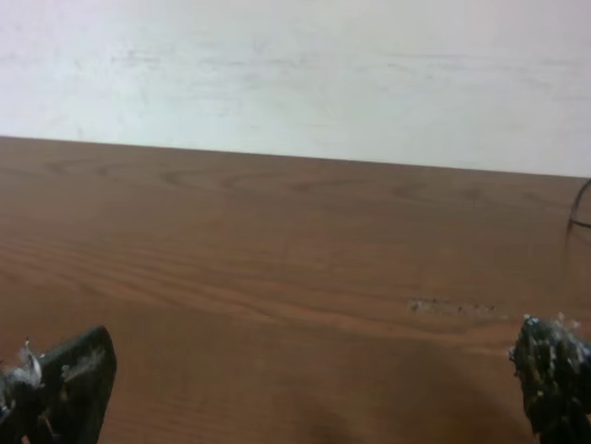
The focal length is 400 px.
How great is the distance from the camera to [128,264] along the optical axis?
413 millimetres

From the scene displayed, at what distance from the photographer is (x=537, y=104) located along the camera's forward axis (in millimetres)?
524

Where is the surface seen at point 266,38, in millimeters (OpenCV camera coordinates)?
(-40, -258, 562)

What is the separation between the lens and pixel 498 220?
46.7cm

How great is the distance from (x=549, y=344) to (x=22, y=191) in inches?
25.65

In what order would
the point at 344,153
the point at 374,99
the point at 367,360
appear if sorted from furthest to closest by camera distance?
the point at 344,153
the point at 374,99
the point at 367,360

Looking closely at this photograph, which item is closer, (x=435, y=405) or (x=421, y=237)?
(x=435, y=405)

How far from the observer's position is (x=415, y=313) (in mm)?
342

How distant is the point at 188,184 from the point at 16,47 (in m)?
0.40

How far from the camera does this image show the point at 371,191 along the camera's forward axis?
0.53 meters

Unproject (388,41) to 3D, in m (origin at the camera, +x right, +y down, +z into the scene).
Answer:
(0.125, -0.241, 0.528)

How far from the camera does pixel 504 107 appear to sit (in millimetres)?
537

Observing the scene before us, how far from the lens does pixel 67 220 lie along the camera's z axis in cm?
49.4

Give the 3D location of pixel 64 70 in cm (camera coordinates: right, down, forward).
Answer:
(-37.9, -24.8, 66.1)

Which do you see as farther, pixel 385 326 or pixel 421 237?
pixel 421 237

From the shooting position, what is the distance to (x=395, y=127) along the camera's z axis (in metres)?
0.58

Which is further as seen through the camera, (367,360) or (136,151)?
(136,151)

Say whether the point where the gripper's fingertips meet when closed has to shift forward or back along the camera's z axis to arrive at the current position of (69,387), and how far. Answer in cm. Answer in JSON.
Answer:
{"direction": "back", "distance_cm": 1.7}

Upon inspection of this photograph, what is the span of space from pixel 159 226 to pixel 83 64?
361 mm

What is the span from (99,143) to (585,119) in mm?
761

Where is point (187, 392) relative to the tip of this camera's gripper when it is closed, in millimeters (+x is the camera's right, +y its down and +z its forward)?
(-78, 86, 190)

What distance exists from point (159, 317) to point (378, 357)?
0.19m

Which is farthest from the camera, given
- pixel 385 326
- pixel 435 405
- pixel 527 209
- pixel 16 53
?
pixel 16 53

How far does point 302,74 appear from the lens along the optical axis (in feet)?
1.89

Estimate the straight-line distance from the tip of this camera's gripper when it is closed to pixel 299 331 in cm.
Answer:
24.2

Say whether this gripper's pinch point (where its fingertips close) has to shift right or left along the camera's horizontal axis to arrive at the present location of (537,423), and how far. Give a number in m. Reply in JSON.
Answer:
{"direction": "right", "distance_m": 0.051}

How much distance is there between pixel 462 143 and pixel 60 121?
26.66 inches
